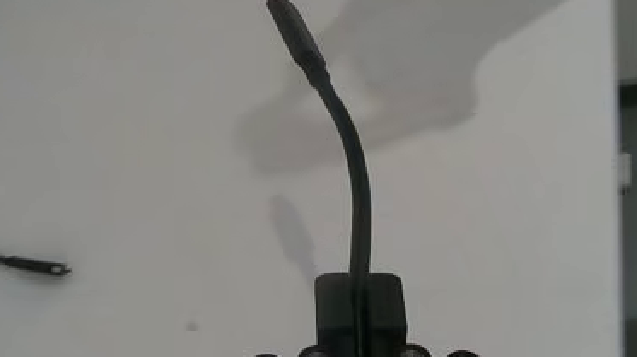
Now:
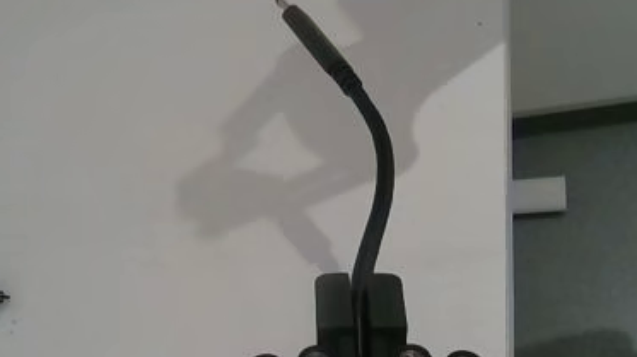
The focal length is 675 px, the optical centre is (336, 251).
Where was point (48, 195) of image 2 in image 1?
[114, 155]
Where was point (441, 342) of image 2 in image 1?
[533, 312]
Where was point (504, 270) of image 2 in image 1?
[603, 236]
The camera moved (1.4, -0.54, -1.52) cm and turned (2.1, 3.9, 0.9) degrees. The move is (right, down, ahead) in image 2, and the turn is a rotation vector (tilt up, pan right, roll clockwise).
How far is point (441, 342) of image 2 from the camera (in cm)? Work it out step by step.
Same point in image 1: (533, 312)
Lens distortion: small
Without the rotation = (533, 312) rotated by (-2.1, -3.9, -0.9) degrees = (486, 333)
Parallax in x = 486 − 441 = 45 px
Pixels from centre = 486 − 336 = 150 px
Depth = (focal length × move right − pixels from centre × move ahead) / parallax = (675 × 1.4 − 150 × (-1.52)) / 45 = (945 − (-228)) / 45 = 1173 / 45 = 26.1 cm
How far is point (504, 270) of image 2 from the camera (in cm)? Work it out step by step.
Same point in image 1: (603, 236)
Lens distortion: small
Without the rotation = (603, 236) rotated by (-2.1, -3.9, -0.9) degrees = (551, 257)
Parallax in x = 551 − 504 = 47 px
Pixels from centre = 551 − 336 = 215 px
Depth = (focal length × move right − pixels from centre × move ahead) / parallax = (675 × 1.4 − 215 × (-1.52)) / 47 = (945 − (-326.8)) / 47 = 1271.8 / 47 = 27.1 cm
